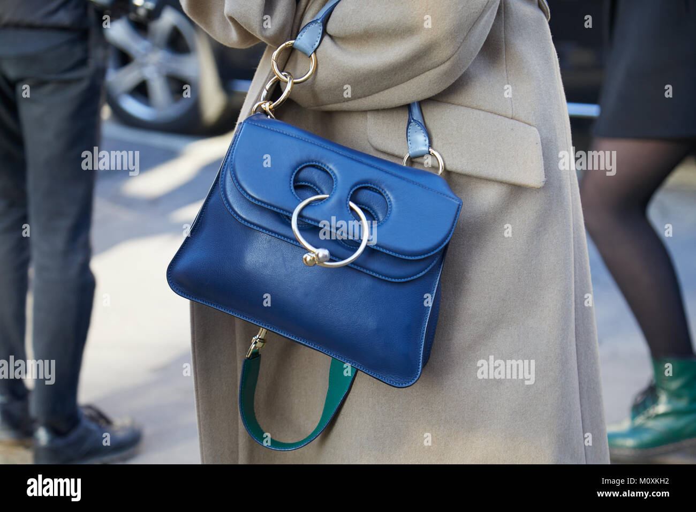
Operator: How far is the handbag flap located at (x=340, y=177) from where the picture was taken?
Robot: Approximately 103 centimeters
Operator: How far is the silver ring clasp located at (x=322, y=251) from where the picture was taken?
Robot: Approximately 101 centimeters
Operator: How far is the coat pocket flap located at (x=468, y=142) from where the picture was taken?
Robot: Approximately 108 centimeters
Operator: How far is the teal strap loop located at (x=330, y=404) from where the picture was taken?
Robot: Approximately 113 centimeters
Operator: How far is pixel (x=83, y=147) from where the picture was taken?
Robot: Approximately 154 centimeters
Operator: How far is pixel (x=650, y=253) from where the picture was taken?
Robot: Approximately 162 centimeters
